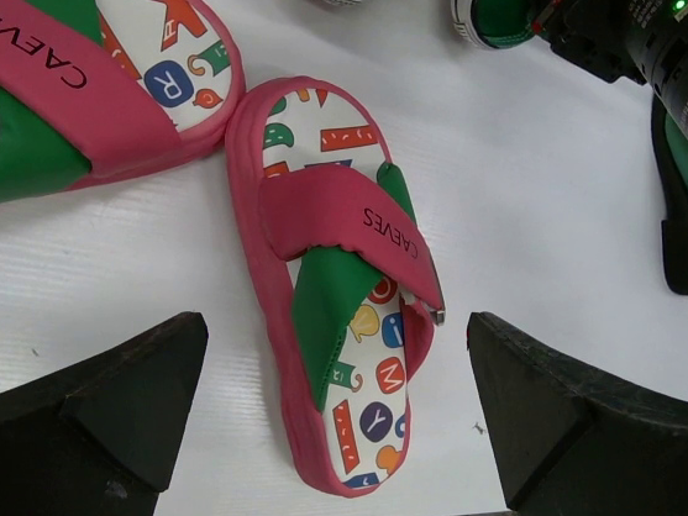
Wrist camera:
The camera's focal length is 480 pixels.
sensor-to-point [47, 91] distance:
184 mm
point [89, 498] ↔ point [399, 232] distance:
185 mm
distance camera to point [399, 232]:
247 mm
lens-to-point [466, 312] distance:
376 mm
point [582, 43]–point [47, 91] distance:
242 mm
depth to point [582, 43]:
240 mm
